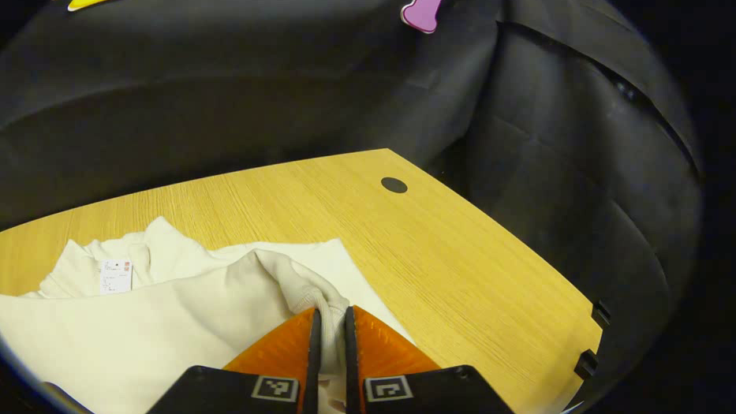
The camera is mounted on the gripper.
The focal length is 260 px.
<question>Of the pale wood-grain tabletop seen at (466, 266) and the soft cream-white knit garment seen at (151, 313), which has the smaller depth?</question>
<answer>The soft cream-white knit garment</answer>
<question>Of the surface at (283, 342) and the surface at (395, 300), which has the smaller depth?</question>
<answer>The surface at (283, 342)</answer>
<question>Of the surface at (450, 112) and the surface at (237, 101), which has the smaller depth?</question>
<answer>The surface at (237, 101)</answer>
